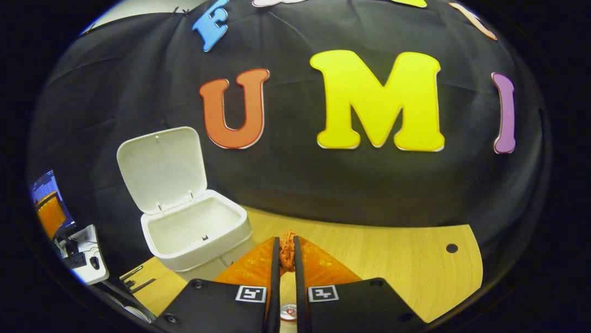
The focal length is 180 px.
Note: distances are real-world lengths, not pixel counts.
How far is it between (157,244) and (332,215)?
54.4cm

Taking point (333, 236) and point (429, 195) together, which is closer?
point (429, 195)

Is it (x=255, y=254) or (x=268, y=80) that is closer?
(x=255, y=254)

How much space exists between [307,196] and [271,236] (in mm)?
211

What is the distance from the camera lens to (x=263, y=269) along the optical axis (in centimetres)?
8.4

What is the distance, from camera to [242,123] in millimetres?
540

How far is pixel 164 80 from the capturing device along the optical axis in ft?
1.875

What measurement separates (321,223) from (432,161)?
47.6 centimetres

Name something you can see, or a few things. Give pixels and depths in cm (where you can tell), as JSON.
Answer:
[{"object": "lit monitor", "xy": [49, 208]}, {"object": "tabletop", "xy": [402, 269], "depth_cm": 37.0}, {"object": "bin", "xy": [193, 230], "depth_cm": 38.0}, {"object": "small crumpled paper wad", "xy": [286, 252], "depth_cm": 11.4}]

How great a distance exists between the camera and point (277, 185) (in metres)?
0.598

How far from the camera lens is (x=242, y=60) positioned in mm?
453

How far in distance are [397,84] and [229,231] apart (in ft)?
1.736

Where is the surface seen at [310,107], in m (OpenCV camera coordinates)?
(0.043, -0.184, 0.460)

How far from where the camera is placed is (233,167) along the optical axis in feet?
2.048

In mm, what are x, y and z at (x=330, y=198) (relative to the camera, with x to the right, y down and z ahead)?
(116, 118, 557)

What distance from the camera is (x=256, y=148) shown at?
0.560m

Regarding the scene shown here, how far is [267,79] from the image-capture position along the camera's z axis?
0.464 meters

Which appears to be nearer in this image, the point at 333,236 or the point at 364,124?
the point at 364,124
